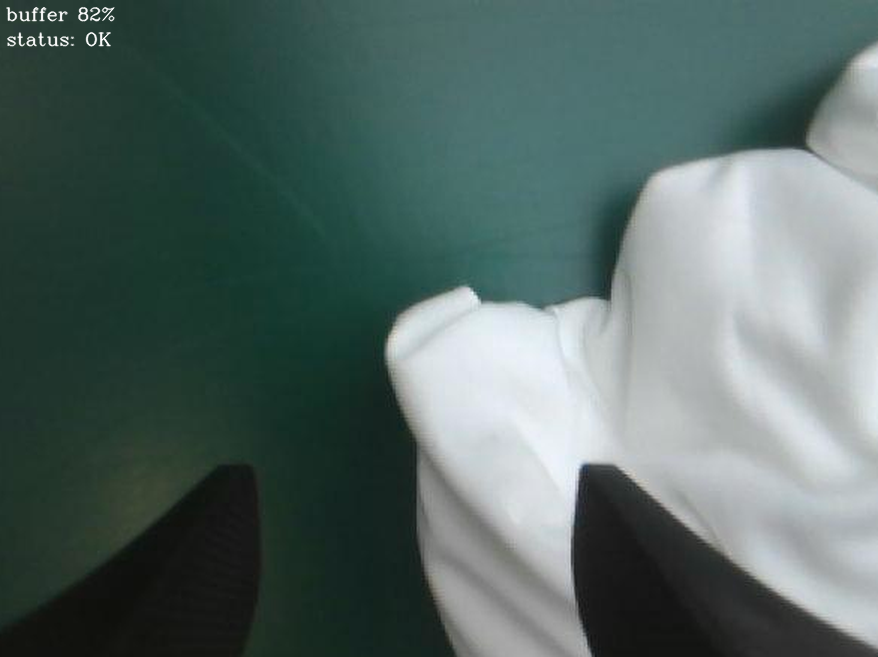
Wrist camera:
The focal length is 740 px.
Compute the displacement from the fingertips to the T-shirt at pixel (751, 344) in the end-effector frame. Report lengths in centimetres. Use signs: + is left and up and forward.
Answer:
(-7.1, +1.1, +4.5)
